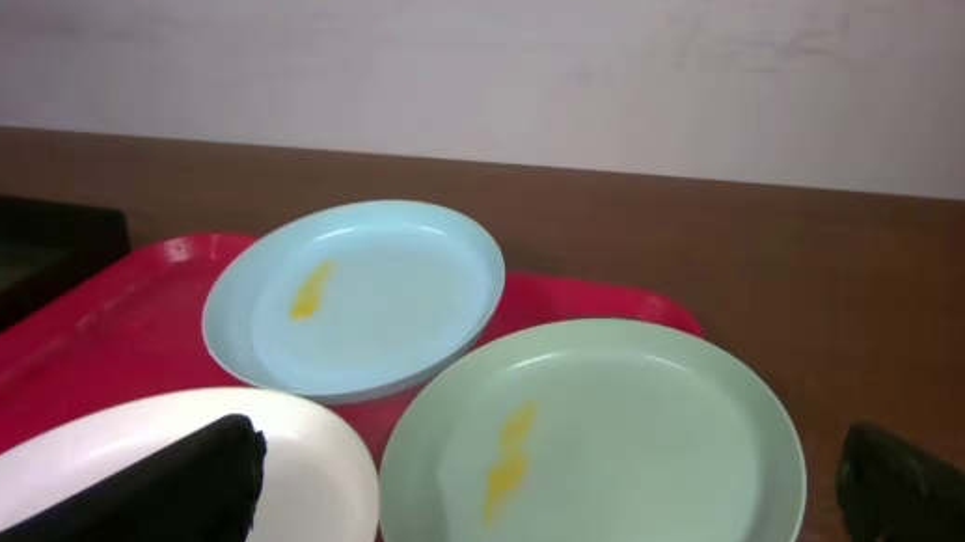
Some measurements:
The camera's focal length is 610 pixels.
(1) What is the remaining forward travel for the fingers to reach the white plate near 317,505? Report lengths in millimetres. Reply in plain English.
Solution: The fingertips would draw even with the white plate near 317,505 after a forward move of 124mm.
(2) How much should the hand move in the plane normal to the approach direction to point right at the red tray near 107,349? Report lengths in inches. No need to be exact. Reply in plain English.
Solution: To center the red tray near 107,349 on the tool axis, the gripper moves 11in to the left and 6in down.
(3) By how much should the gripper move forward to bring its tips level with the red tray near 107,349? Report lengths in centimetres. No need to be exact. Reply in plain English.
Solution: Depth-wise, along the approach, the red tray near 107,349 lies in front of the fingers by 24cm.
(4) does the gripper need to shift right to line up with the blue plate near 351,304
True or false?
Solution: false
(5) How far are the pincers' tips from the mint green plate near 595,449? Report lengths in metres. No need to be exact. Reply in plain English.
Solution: The straight-line distance between the gripper tips and the mint green plate near 595,449 is 0.22m.
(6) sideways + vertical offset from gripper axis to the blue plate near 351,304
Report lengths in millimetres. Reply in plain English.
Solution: Aligning the claw with the blue plate near 351,304 in the gripper's frame takes 131mm to the left and 142mm down.
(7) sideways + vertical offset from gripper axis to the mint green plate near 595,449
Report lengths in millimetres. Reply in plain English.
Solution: Aligning the claw with the mint green plate near 595,449 in the gripper's own frame takes 23mm to the right and 151mm down.
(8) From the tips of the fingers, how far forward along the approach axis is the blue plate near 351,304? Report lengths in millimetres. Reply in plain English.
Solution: The approach depth from the fingertips to the blue plate near 351,304 is about 271mm.
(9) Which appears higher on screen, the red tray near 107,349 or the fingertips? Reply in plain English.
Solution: The red tray near 107,349 is higher in the 2D image.
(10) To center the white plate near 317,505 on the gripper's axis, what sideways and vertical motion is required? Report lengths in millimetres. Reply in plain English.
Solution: The alignment correction needed for the white plate near 317,505 in the gripper's own frame is 105mm to the left and 158mm down.
